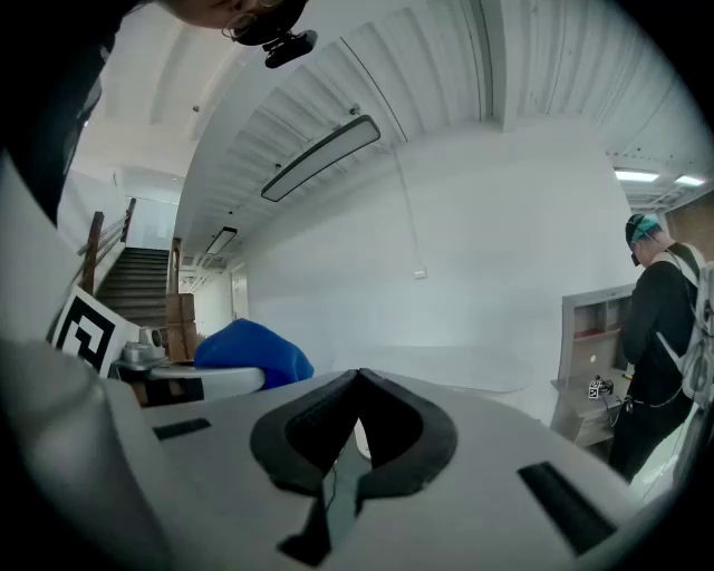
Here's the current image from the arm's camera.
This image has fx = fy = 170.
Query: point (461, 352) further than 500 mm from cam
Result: Yep.
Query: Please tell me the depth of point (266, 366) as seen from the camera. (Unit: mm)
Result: Approximately 131 mm.
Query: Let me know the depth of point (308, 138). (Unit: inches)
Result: Approximately 46.3 in.
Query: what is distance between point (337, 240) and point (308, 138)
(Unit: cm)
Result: Approximately 99.8 cm.
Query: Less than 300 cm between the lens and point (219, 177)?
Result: Yep.
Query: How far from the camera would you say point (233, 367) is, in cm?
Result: Approximately 12.0 cm.
